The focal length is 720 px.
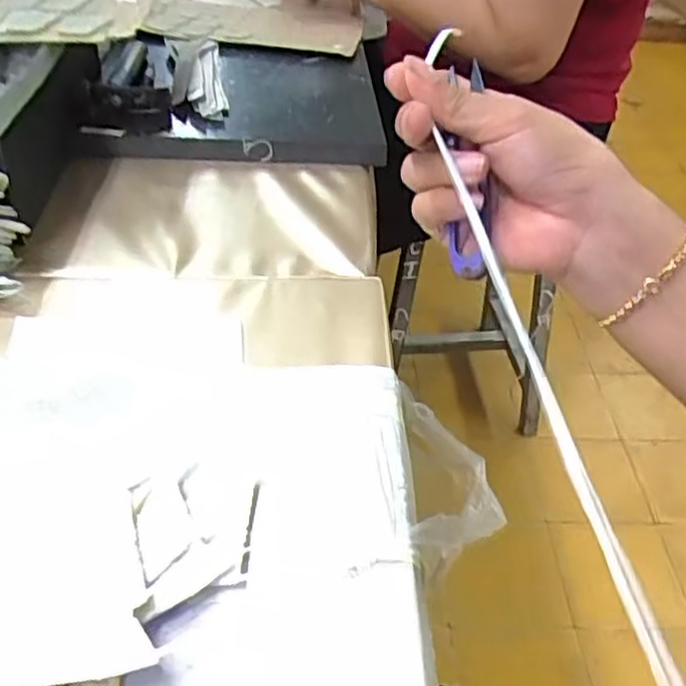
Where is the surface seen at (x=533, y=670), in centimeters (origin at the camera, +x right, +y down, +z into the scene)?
(29.9, 51.4, 113.4)

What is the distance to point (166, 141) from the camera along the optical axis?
0.682m

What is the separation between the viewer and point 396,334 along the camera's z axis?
4.152ft

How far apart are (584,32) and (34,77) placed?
2.204 feet

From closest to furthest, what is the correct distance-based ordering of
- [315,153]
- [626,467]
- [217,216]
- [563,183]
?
[563,183]
[217,216]
[315,153]
[626,467]

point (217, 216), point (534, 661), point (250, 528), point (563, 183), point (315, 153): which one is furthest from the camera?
point (534, 661)

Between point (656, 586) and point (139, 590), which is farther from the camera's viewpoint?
point (656, 586)

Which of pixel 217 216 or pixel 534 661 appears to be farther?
pixel 534 661

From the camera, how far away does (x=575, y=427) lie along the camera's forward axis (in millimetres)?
1452

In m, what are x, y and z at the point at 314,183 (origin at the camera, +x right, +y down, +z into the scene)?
(-0.026, -0.148, 0.672)

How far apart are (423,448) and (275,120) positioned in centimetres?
36.0

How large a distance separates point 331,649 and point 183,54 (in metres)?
0.689

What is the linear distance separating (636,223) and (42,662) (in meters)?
0.311

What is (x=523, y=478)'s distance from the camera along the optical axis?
55.32 inches

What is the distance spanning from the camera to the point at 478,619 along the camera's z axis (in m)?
1.147

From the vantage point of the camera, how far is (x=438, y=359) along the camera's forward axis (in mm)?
1489

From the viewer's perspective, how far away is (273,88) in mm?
766

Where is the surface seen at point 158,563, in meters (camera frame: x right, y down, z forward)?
(-0.087, 0.104, 0.342)

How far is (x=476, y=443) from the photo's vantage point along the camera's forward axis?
1.425 metres

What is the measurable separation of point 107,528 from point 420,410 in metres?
0.233

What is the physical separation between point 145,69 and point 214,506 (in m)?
0.558

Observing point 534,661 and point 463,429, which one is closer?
point 534,661

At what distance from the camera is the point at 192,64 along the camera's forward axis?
0.770m
